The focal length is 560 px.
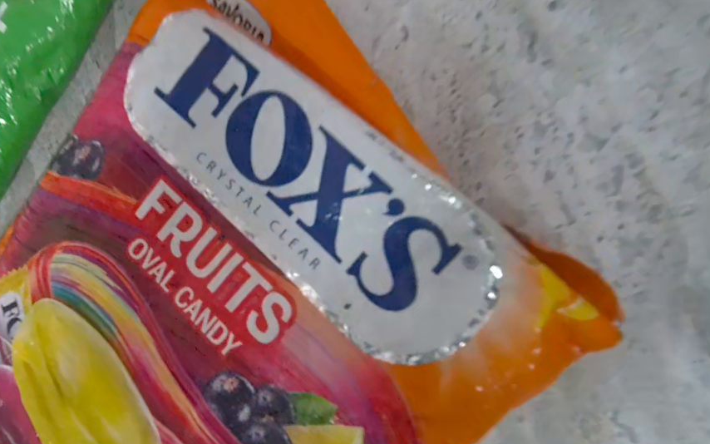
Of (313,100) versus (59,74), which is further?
(59,74)

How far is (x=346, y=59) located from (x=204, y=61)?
3.4 centimetres

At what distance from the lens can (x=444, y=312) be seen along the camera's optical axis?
122 millimetres

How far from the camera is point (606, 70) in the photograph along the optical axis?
144mm

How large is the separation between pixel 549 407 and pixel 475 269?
0.040 metres

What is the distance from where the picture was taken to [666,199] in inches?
5.53

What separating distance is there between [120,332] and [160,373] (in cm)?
1.4

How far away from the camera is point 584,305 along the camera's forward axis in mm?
122

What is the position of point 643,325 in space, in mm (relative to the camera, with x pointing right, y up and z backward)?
(55, -21, -139)

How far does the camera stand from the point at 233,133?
0.131 meters

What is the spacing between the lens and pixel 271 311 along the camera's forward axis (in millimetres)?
125

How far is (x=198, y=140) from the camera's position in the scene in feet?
0.430

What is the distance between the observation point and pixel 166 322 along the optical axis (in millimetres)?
125

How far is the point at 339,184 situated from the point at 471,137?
0.121 feet

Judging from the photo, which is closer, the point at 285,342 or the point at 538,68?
the point at 285,342

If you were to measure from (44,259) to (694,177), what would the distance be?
0.470ft

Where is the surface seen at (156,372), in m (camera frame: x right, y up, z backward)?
(-0.046, -0.033, -0.122)

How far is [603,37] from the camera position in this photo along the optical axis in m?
0.144

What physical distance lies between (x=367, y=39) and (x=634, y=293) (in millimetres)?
79

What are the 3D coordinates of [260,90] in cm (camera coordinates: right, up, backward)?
(-2.3, 2.8, -13.2)
